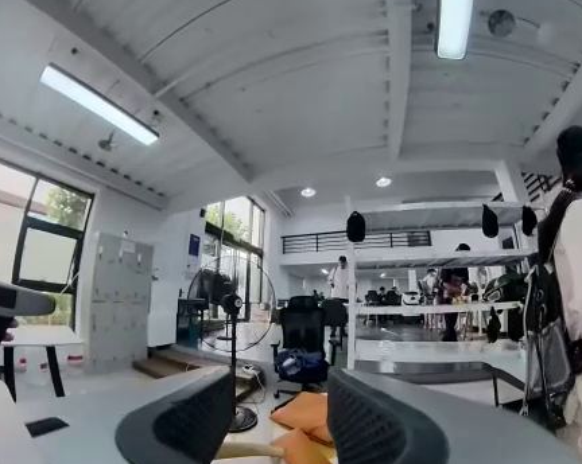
Pixel <352, 342> appears at a camera distance of 1.5 m.
Comparing pixel <142, 100> with pixel <235, 147>, the nearer to the camera is pixel <142, 100>.
In this image, the depth of pixel <326, 163> is roughly 2.7 m.
From where the picture was taken, pixel <294, 363> is about 1.7 m away.
The additional distance from the camera to pixel <160, 260>, beyond pixel <425, 152>, is 1.2 m.
